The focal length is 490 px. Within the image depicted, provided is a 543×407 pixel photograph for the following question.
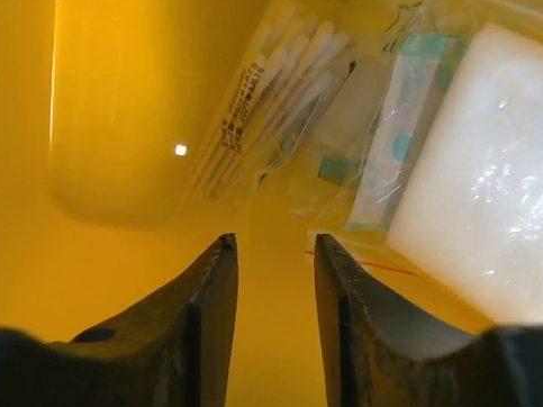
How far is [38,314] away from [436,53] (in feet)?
0.530

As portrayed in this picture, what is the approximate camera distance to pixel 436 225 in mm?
182

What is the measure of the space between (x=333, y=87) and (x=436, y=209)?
2.38 inches

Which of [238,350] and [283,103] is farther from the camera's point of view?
[283,103]

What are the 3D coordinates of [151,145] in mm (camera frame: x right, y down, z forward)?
(-52, -25, 210)

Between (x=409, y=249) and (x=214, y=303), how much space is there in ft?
0.380

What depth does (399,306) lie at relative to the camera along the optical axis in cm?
8.9

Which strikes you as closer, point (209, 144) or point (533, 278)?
point (533, 278)

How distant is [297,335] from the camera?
0.592 feet

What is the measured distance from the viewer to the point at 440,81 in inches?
6.60

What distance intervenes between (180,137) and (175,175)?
1.8 centimetres

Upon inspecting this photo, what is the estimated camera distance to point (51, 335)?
0.155 metres

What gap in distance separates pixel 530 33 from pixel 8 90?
0.169 meters

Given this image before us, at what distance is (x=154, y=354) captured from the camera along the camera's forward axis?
6.2cm

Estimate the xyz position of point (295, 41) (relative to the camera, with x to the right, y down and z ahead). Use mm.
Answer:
(9, -63, 185)

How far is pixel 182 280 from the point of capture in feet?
0.342

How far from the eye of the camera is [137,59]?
0.643ft

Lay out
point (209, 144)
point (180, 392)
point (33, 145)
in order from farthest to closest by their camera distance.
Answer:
point (209, 144), point (33, 145), point (180, 392)

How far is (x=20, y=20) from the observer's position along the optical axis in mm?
157

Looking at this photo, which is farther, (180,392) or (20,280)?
(20,280)

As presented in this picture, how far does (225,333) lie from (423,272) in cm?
11.2

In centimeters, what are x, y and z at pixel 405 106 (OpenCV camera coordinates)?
(4.9, -3.6, 17.6)

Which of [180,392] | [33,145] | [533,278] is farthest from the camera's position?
[33,145]
